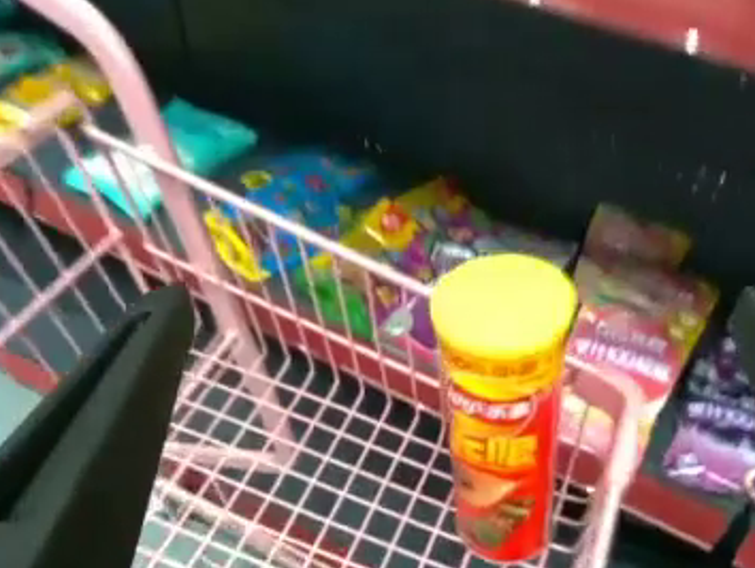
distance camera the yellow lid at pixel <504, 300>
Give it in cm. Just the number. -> 34.5
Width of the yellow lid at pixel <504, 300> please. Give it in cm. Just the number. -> 6.9
